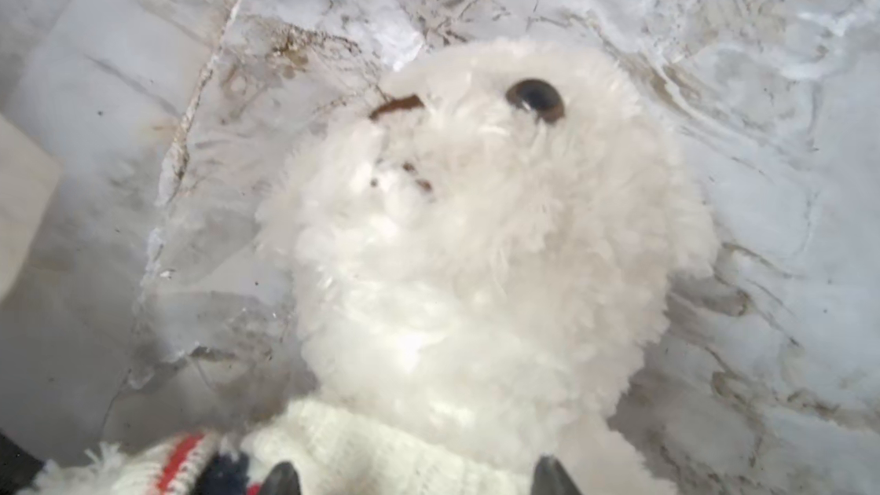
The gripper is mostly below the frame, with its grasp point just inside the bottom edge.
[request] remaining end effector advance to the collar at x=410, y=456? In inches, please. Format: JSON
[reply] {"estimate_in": 0.6}
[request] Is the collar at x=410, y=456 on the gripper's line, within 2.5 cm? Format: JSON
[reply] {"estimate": true}
